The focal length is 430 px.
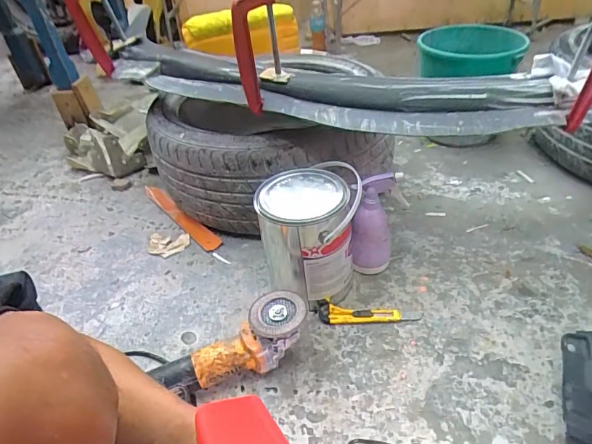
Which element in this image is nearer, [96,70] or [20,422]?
[20,422]

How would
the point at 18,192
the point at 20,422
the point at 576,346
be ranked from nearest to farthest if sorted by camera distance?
the point at 20,422, the point at 576,346, the point at 18,192

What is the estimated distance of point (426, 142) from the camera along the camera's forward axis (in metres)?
1.260

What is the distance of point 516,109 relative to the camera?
699mm

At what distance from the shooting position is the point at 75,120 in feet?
4.724

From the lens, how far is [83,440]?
0.783ft

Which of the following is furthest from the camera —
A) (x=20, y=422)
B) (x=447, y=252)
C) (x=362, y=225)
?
(x=447, y=252)

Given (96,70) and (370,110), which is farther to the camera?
(96,70)

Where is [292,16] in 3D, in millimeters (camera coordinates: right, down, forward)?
(-11, -683, 1441)

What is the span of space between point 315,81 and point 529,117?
367 millimetres

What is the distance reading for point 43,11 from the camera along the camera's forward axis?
4.031ft

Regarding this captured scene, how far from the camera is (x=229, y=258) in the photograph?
3.037 ft

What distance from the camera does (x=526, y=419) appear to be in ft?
1.945

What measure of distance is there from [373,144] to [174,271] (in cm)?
50.0

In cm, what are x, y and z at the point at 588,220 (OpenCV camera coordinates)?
(64.9, -0.3, 92.7)

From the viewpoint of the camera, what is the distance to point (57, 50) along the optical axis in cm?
130.3

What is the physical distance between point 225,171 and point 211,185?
0.051m

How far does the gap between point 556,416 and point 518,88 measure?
51.3 centimetres

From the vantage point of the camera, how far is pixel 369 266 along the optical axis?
32.69 inches

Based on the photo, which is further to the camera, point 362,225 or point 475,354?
point 362,225

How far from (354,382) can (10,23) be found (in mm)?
1878

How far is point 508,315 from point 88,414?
0.702m

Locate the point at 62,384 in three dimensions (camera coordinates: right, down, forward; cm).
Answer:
(-12.6, 8.7, 23.2)
